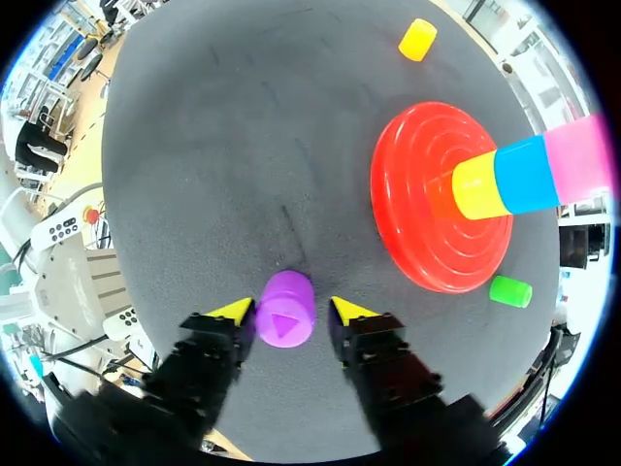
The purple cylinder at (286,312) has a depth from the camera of 9.2 cm.
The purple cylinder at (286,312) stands 5.9 cm high.
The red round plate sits 12.6 cm from the camera.
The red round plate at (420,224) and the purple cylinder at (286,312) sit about 10.5 cm from each other.
